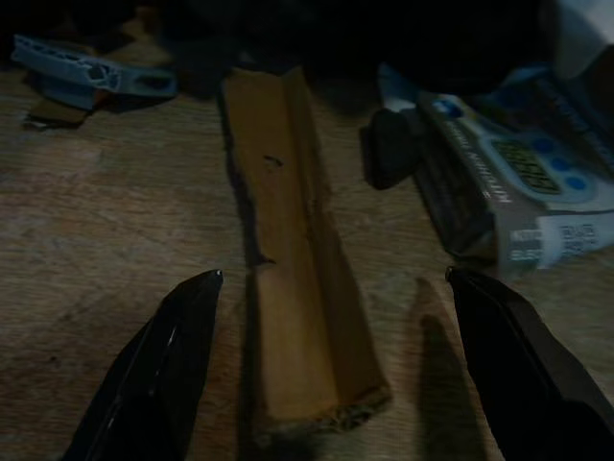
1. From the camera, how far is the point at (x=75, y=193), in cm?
It's 13.7 centimetres away.
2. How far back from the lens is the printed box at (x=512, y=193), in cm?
About 12.4 centimetres.
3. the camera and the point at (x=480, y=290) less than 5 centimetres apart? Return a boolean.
false
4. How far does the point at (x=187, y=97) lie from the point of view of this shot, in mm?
Depth: 168 millimetres.
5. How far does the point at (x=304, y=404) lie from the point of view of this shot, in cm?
Close to 9.0 centimetres.
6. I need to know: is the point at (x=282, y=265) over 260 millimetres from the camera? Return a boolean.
false
